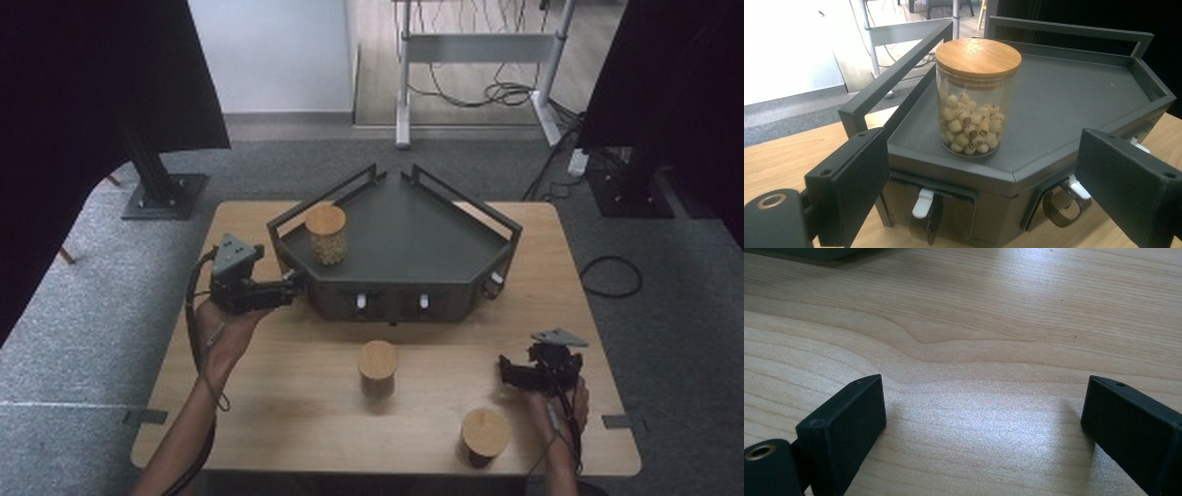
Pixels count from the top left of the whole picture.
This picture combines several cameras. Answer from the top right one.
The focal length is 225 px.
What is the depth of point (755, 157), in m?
0.326
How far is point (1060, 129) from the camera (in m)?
0.225
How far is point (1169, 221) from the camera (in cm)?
6.2
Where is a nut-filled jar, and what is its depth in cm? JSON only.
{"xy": [976, 97], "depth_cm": 15.5}
